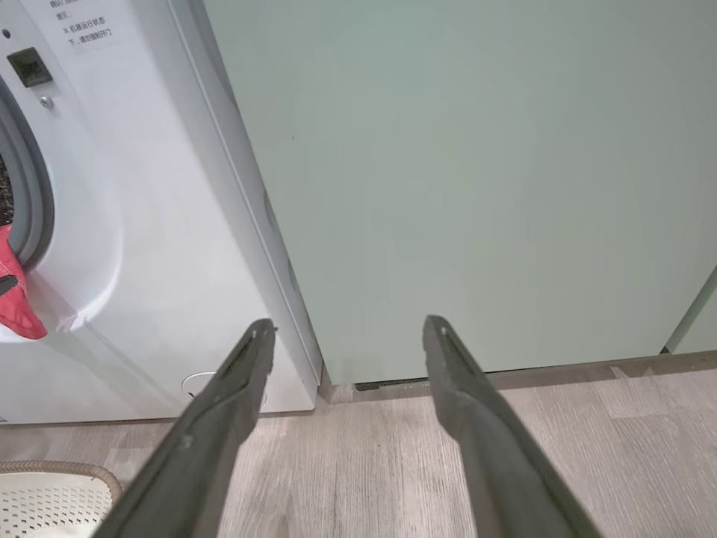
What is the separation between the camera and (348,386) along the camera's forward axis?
0.568 metres

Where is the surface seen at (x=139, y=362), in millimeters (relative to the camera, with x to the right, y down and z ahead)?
(-269, 115, 431)

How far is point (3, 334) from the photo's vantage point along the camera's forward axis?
1.329ft

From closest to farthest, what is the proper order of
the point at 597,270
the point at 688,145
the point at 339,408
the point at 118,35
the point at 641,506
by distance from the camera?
1. the point at 118,35
2. the point at 688,145
3. the point at 597,270
4. the point at 641,506
5. the point at 339,408

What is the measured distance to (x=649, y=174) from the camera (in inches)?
11.22

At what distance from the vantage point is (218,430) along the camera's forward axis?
0.068 metres

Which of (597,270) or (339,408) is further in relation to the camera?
(339,408)

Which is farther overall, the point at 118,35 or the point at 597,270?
the point at 597,270

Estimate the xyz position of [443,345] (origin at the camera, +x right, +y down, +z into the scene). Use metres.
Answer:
(0.021, 0.019, 0.090)

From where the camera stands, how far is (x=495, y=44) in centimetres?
22.4

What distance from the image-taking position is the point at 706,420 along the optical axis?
0.457 meters

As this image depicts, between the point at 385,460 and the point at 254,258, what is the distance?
1.066 feet

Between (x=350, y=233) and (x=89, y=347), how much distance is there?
0.352m

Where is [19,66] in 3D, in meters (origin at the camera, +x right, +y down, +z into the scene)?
(-0.232, -0.139, 0.228)

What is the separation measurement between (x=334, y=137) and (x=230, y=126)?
0.079 meters

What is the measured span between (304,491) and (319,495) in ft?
0.069

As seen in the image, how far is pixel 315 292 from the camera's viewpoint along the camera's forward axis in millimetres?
358

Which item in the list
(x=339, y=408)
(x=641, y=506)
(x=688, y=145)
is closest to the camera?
(x=688, y=145)

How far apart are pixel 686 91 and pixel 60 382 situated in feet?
2.385

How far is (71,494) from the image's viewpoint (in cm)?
39.3

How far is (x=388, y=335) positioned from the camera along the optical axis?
40.6 centimetres

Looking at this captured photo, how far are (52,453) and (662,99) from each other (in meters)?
0.871

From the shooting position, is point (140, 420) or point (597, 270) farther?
point (140, 420)
